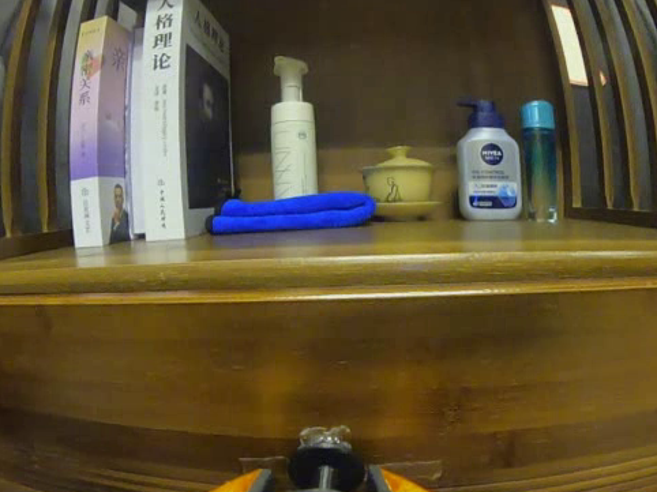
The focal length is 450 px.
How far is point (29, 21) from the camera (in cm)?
24.5
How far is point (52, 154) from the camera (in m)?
0.330
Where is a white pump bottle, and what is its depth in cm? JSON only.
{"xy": [292, 115], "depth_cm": 39.0}
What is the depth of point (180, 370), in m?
0.162
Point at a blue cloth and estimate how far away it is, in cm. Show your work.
Location: (327, 210)
Edges: (213, 217), (374, 207)
Apparent size = sqrt((374 - 213)**2 + (217 - 207)**2) = 161 px
True size ~ 13.3 cm
Depth = focal length * true size / apparent size = 450 * 13.3 / 161 = 37.2 cm
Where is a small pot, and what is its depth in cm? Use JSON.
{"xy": [401, 179], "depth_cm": 40.3}
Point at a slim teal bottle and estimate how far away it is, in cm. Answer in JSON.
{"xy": [533, 115], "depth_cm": 37.8}
